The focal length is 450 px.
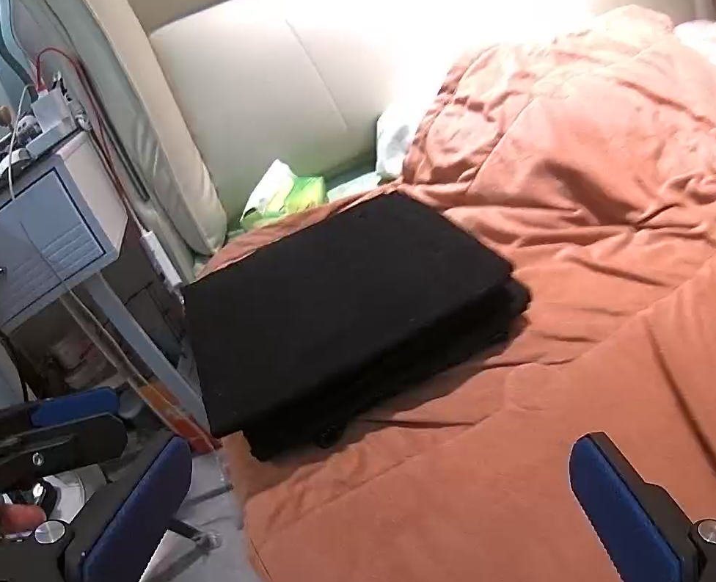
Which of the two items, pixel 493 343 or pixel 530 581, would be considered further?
pixel 493 343

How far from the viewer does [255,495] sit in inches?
12.45

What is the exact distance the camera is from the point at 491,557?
233mm

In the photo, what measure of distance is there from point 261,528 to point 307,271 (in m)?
0.224

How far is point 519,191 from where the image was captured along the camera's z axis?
42.8 centimetres

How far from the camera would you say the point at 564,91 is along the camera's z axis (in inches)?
17.63

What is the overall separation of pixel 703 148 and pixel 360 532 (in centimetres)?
53.7

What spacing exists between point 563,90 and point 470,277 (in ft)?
0.913

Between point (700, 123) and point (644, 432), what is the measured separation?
1.384 ft

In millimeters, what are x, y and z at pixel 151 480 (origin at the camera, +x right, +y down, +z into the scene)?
(-46, 41, 88)

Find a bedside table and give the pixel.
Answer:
[34, 222]

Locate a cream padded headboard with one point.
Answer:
(386, 31)

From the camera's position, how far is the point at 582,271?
1.302ft

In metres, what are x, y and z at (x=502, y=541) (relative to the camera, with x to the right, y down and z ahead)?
(0.087, 0.151, 0.239)

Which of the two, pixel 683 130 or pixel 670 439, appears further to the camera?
pixel 683 130

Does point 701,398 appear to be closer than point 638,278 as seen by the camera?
Yes

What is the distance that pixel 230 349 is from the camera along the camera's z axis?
0.358 metres

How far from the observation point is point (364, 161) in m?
0.726

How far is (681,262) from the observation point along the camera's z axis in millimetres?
358
